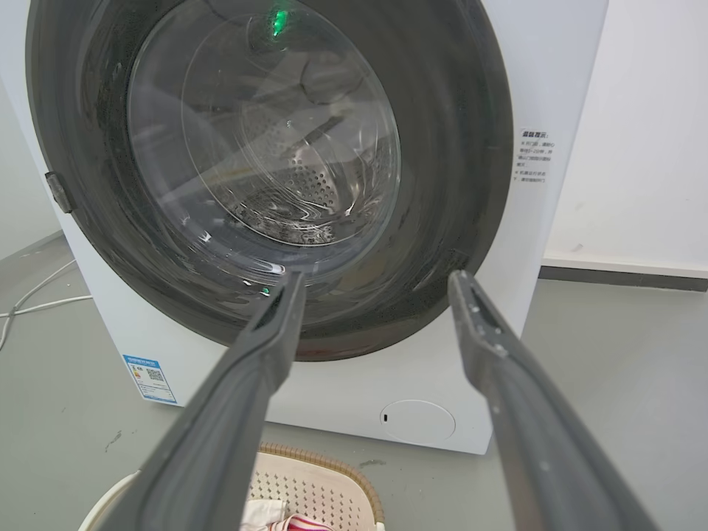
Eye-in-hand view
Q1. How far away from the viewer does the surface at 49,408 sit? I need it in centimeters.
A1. 72.0

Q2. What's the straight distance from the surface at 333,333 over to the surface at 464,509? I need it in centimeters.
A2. 34.0

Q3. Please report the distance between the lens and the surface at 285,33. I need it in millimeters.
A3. 338

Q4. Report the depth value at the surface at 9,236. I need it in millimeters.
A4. 1096

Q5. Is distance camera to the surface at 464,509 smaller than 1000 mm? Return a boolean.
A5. True

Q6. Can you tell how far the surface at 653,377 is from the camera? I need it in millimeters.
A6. 687

